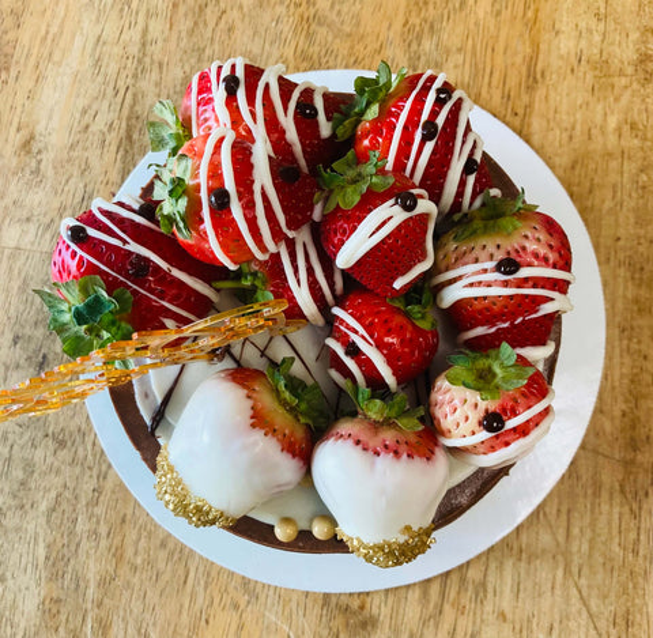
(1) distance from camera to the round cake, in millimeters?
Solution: About 309 mm.
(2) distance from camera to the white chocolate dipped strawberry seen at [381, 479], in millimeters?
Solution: About 285 mm.
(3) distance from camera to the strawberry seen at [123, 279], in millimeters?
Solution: About 295 mm.
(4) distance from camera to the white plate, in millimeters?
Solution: About 354 mm.
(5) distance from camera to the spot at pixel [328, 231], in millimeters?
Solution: About 295 mm.
